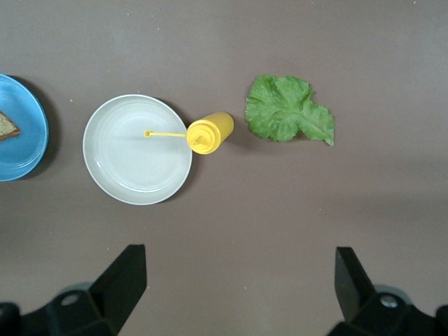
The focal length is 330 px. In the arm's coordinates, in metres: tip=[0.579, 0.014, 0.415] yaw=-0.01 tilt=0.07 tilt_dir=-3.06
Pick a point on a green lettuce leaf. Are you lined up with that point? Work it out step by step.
Green lettuce leaf: pixel (282, 110)
Where the gripper would land: (272, 141)
Offset right in the picture ~ 0.017 m
Offset up in the picture ~ 0.055 m
Picture right, in the arm's axes = (cos(yaw), sin(yaw)) = (cos(-0.01), sin(-0.01)) = (1.000, -0.010)
Picture up, in the arm's axes = (-sin(yaw), cos(yaw)) = (0.010, 1.000)
Move = offset right * picture right + offset up * picture up = 0.017 * (1.000, -0.010) + 0.055 * (0.010, 1.000) = (0.018, 0.055) m
Target = tip + move = (0.579, 0.014) + (0.018, 0.055) = (0.597, 0.069) m
Length of the move = sqrt(0.018**2 + 0.055**2) = 0.058 m
Lined up (within 0.02 m)? 0.058 >= 0.02, so no
